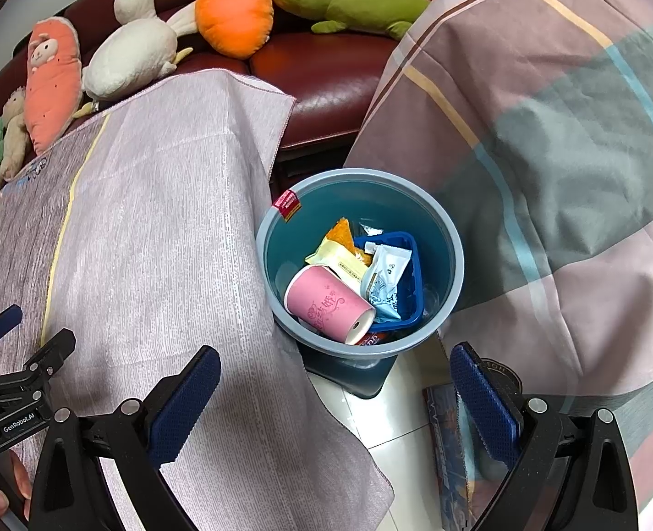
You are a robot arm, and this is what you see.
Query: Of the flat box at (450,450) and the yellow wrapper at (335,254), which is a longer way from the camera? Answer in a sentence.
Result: Looking at the flat box at (450,450) and the yellow wrapper at (335,254), the one further back is the flat box.
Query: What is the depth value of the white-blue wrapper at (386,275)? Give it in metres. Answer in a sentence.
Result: The white-blue wrapper at (386,275) sits 0.36m from the camera.
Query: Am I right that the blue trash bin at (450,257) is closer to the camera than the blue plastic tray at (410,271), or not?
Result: Yes.
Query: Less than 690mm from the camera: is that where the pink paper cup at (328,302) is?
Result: Yes.
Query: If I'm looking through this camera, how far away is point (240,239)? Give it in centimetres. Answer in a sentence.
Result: Relative to the camera, point (240,239) sits at a depth of 24cm.
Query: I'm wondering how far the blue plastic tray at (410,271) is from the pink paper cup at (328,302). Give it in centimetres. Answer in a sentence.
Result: Measured in 3D, the distance from the pink paper cup at (328,302) to the blue plastic tray at (410,271) is 13cm.
